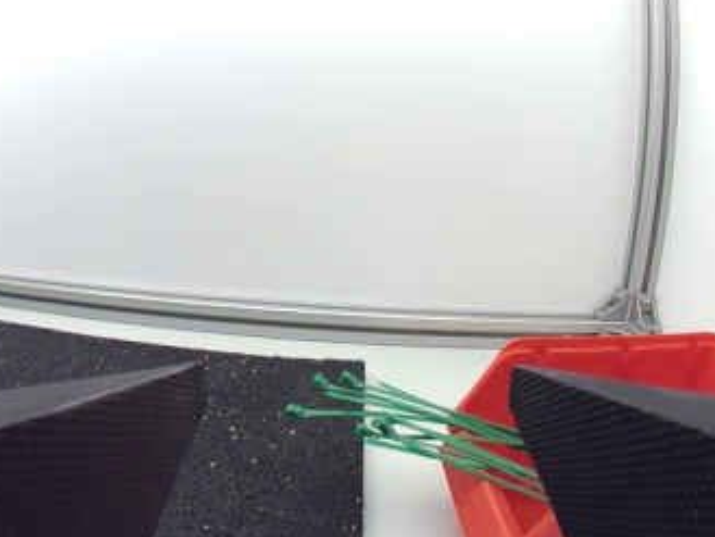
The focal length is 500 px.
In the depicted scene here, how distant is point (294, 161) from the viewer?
60.2cm

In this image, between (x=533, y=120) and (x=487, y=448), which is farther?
(x=533, y=120)

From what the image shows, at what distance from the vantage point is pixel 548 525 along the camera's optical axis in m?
0.19

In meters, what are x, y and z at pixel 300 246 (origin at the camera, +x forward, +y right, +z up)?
(0.630, -0.072, 0.028)

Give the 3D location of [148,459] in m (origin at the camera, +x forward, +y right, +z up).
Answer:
(0.078, -0.037, -0.034)

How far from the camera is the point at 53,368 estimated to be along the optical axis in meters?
0.44

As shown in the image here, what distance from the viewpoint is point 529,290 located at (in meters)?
0.64

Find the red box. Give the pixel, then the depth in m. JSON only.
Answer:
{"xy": [576, 355], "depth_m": 0.315}

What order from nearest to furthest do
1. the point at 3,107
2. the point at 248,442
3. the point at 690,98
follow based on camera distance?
the point at 248,442 < the point at 690,98 < the point at 3,107

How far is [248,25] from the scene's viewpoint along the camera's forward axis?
55.6 cm

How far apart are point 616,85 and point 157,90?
60.8 centimetres

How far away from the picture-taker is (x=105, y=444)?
0.07 m

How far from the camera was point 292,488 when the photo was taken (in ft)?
1.06

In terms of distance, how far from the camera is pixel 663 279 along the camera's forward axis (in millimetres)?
567

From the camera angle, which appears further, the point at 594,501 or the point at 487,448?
the point at 487,448

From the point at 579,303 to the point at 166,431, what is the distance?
0.66m

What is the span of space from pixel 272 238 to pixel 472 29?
368mm

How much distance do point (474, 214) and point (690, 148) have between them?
29.8 cm
